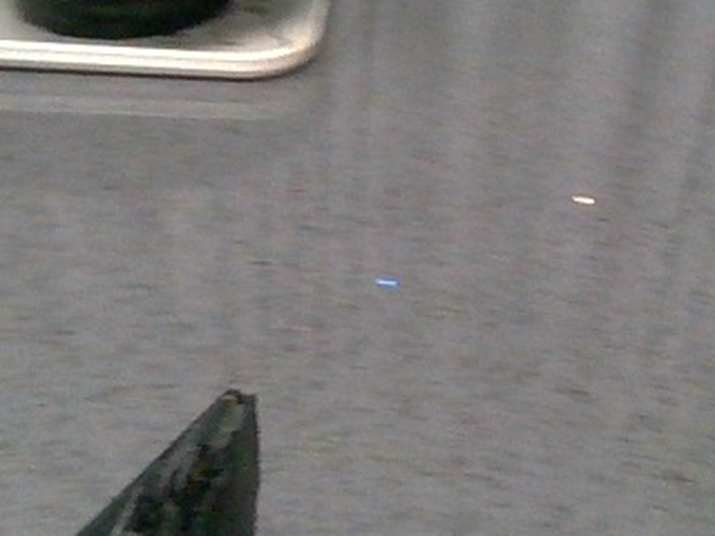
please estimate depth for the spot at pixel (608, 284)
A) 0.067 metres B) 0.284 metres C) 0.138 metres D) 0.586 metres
B
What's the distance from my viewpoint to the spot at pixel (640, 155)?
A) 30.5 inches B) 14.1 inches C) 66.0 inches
B
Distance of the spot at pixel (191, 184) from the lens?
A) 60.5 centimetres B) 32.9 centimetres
B
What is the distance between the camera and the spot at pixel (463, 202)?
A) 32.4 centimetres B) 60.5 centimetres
A
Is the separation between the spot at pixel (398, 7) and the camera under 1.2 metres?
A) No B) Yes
B
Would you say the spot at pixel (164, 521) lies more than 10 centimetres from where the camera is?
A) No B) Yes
A
